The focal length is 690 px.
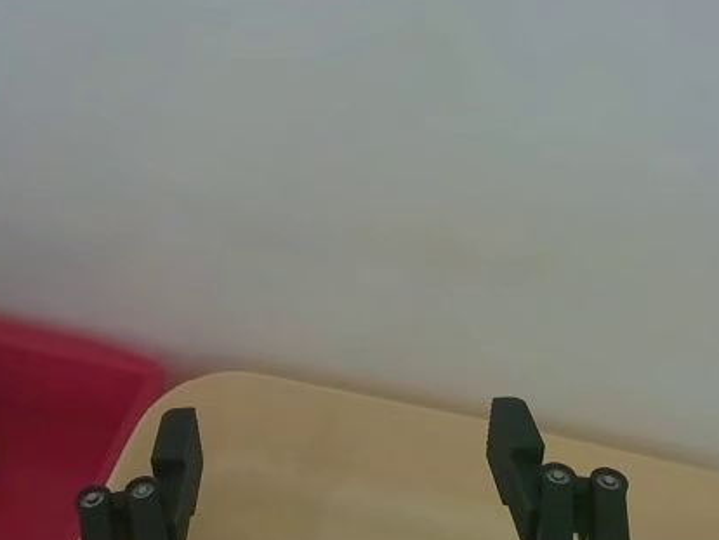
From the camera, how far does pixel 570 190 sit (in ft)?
0.933

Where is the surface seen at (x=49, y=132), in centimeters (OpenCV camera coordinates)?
(-14.1, -6.2, 30.3)

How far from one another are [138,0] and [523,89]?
0.490 feet

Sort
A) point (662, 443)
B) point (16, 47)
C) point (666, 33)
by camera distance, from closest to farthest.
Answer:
point (666, 33) < point (16, 47) < point (662, 443)

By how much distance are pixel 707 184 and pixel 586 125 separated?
0.055m

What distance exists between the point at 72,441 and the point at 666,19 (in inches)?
14.31

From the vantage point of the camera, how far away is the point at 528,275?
316 mm

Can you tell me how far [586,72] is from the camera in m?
0.252

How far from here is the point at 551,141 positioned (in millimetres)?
272

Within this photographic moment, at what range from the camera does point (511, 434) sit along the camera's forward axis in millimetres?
163

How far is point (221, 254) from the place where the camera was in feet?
1.096

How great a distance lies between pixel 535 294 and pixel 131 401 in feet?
0.738

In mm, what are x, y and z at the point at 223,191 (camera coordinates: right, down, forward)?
(-62, -35, 309)

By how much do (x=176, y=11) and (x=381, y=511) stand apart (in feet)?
0.941

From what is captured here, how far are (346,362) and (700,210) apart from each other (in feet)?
0.605

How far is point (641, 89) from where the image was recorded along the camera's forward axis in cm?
25.4

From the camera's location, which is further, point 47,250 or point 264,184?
point 47,250

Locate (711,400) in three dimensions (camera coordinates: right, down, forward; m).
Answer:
(0.175, 0.065, 0.348)

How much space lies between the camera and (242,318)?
0.361 metres

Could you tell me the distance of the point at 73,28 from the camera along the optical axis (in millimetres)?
268

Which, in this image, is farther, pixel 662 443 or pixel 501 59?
pixel 662 443

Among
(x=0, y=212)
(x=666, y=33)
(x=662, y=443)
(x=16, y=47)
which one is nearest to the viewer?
(x=666, y=33)
